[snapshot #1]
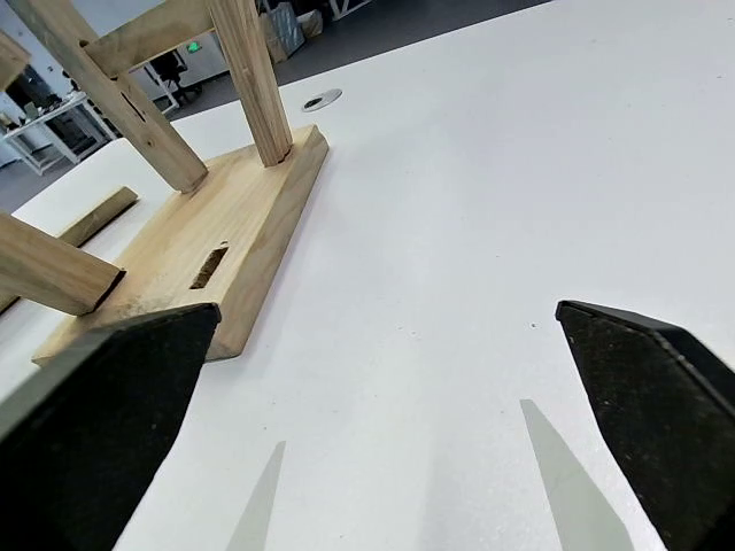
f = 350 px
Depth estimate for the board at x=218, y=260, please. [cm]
23.5 cm or so.
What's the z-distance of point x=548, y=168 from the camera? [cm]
20.6 cm or so.
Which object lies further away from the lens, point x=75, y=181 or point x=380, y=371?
My answer is point x=75, y=181.
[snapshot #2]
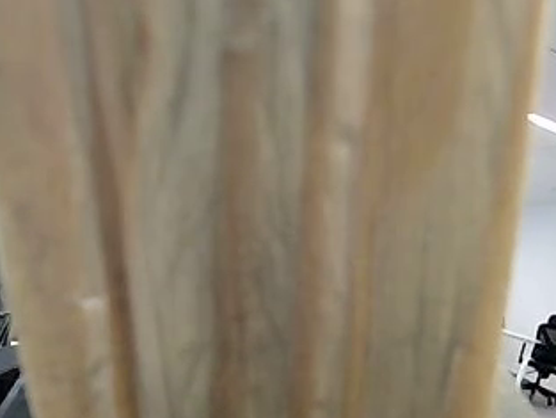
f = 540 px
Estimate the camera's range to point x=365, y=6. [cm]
I'd say 5.4 cm.
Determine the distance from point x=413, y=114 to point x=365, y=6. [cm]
~1.1 cm
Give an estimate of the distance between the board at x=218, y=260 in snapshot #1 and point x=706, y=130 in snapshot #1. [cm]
Around 29.3 cm.
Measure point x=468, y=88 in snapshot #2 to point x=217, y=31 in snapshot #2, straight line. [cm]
The distance is about 2.3 cm.
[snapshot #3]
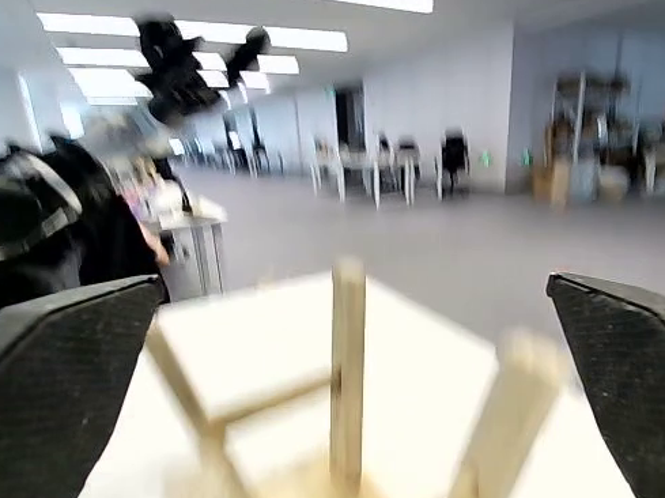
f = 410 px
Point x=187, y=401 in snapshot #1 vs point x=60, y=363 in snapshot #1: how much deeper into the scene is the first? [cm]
The gap is 2.2 cm.
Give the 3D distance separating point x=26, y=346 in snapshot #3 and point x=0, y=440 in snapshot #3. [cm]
Around 1.3 cm.
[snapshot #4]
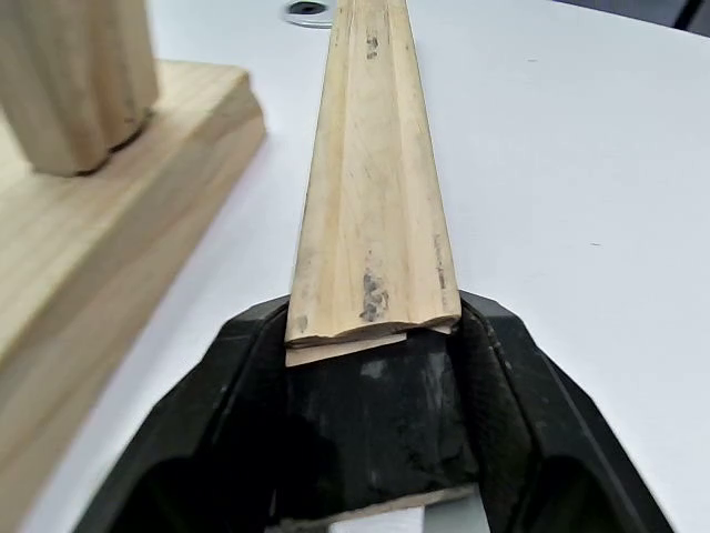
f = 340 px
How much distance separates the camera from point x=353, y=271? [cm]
Around 8.9 cm.
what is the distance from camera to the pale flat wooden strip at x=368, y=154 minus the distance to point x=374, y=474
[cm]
About 4.1 cm further away.
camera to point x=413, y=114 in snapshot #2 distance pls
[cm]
Close to 5.4 cm.
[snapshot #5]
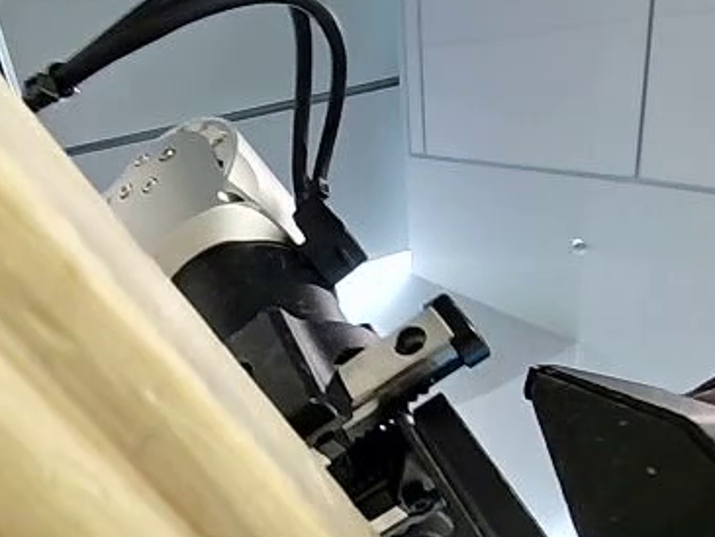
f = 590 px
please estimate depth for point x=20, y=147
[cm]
Approximately 7.2 cm.
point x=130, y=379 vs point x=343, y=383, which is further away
Looks like point x=343, y=383.
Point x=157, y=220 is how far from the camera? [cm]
That's 19.4 cm.
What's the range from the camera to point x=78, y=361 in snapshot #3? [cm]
7.2 cm.
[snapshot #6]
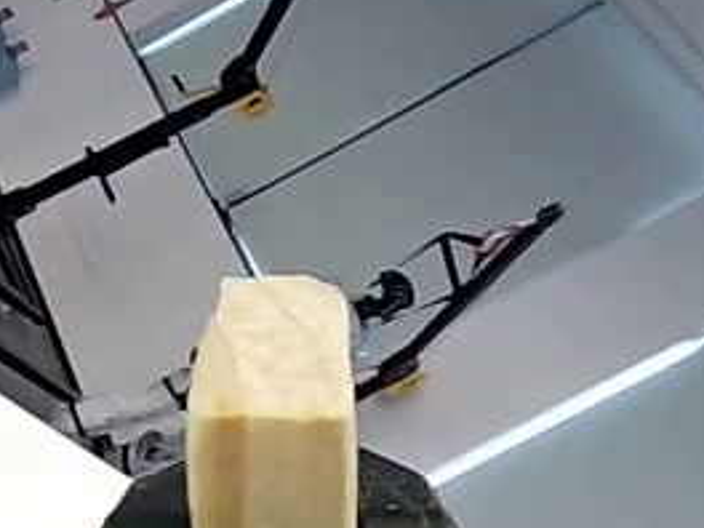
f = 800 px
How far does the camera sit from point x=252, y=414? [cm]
6.1 cm, roughly.
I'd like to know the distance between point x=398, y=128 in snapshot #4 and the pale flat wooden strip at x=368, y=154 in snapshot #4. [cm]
I'd say 1.8 cm.
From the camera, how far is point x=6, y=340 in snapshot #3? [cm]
Its depth is about 6.4 cm.
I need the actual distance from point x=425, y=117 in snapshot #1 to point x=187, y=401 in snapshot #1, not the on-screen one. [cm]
Around 30.6 cm.
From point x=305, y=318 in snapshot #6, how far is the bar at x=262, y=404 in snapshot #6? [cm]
About 1.3 cm.
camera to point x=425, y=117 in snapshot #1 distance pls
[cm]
Depth: 31.2 cm.
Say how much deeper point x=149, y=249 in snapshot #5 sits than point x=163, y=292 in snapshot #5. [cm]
Looks like 11.1 cm.
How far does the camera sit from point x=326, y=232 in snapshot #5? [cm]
Around 19.3 cm.
